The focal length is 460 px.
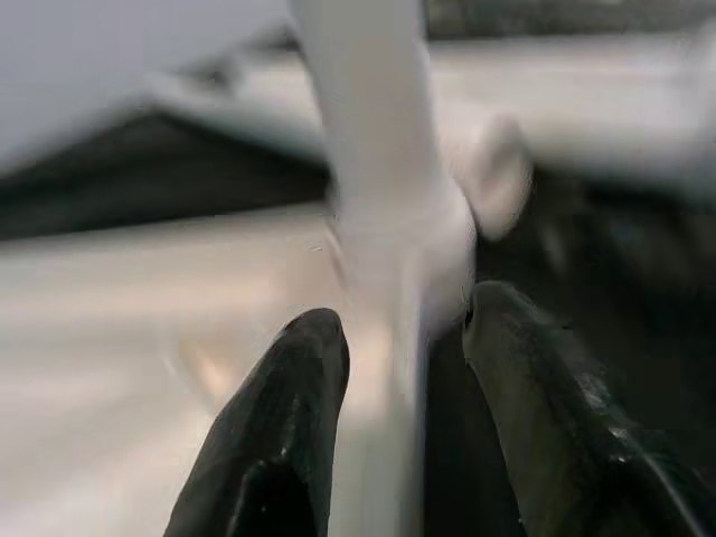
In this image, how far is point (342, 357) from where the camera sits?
0.296 feet

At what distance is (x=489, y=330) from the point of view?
85 mm

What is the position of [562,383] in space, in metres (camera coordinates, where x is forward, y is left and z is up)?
(0.064, -0.028, -0.016)

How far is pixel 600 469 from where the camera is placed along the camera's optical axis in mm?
55

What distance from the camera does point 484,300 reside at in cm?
9.0

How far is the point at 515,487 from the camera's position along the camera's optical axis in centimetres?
7.6

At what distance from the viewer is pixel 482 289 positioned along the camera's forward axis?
0.095m

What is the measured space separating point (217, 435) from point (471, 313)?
2.21 inches

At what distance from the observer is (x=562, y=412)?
0.061 m

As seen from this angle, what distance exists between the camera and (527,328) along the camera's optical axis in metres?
0.076

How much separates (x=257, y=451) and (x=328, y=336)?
30 mm

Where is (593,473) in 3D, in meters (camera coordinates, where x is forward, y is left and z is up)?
(0.056, -0.029, -0.025)

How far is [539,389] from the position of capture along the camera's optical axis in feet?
0.216

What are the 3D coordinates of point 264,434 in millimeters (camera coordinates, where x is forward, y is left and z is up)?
(61, 13, -22)
